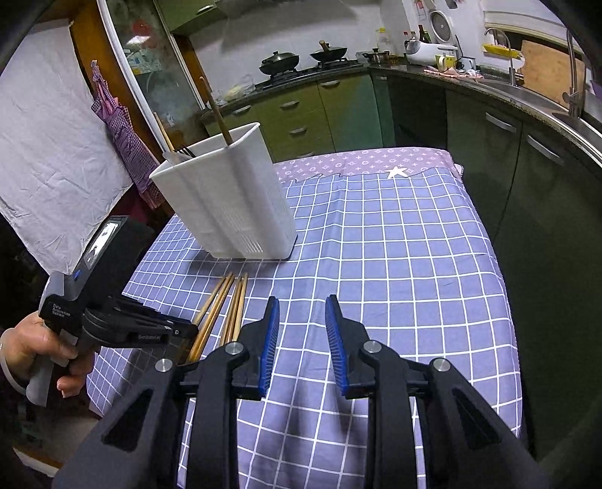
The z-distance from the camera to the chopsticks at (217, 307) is 10.4 in.
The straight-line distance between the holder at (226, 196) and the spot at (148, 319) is 5.6 in.
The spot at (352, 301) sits 8.8 in from the camera.
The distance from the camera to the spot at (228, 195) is 8.7 in.
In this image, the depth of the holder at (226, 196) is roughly 8.7 in.
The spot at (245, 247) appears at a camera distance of 11.2 in.
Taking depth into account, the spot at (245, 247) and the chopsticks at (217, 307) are 3.3 in apart.
